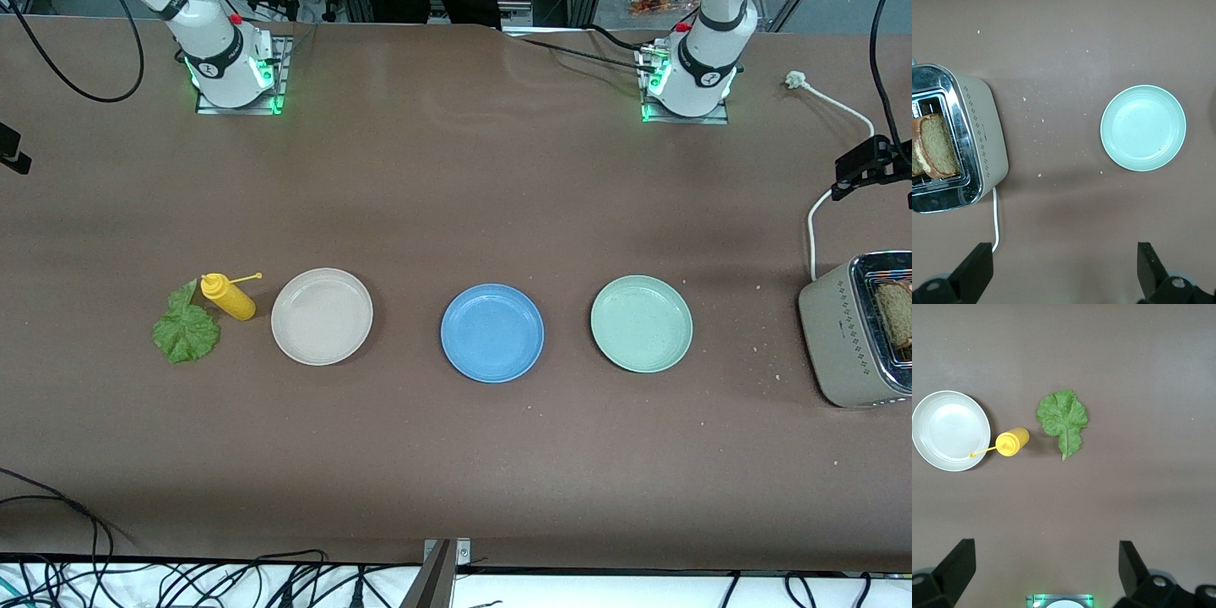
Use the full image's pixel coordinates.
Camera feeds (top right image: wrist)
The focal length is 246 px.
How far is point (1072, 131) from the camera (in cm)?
58.4
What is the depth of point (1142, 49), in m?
0.554
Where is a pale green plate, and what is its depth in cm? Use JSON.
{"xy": [1143, 128], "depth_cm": 57.6}
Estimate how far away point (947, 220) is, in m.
0.619
